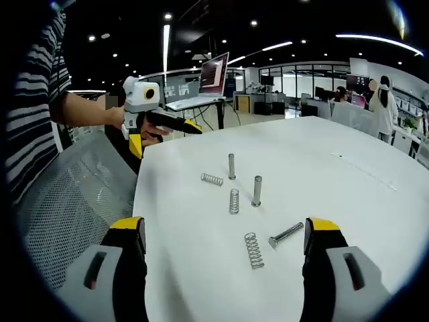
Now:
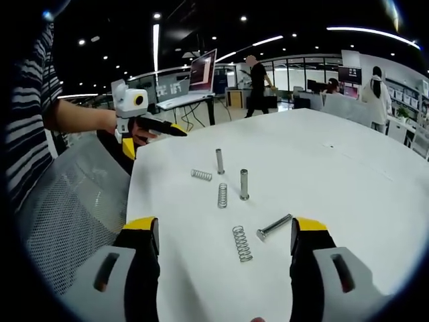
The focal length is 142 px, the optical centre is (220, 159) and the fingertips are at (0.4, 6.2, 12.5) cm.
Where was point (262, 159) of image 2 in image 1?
[273, 165]
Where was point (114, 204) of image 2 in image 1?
[119, 204]
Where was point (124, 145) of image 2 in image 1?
[130, 142]
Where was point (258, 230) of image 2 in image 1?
[270, 237]
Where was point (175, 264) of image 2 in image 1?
[183, 269]
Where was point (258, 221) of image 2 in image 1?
[269, 228]
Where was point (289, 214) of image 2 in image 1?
[300, 222]
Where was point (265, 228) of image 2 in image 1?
[278, 235]
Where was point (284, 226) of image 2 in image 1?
[295, 233]
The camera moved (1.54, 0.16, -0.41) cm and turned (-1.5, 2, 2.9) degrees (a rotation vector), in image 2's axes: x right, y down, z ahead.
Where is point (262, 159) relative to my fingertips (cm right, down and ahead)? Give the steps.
Match in image 1: (273, 165)
Lens distortion: small
Corrected for the turn = (273, 165) rotated by (1.5, -2, -2.9) degrees = (268, 159)
Disparity in x = 268 − 262 = 6 px, too small to triangulate
Depth ≈ 35.7 cm
Right of the camera ≈ 10.9 cm
Down from the camera ≈ 0.0 cm
From the fingertips = (right, down, depth) − fingertips = (10.9, 0.0, 35.7) − (0.4, 6.2, 12.5) = (10.5, -6.2, 23.2) cm
Would the fingertips close on that exact spot? no
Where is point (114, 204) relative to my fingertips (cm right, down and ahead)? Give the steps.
Match in image 1: (119, 204)
Lens distortion: too large to triangulate
Depth ≈ 23.9 cm
Right of the camera ≈ -23.6 cm
Down from the camera ≈ 10.2 cm
From the fingertips = (right, down, depth) − fingertips = (-23.6, 10.2, 23.9) − (0.4, 6.2, 12.5) = (-24.0, 4.0, 11.4) cm
Would the fingertips close on that exact spot? no
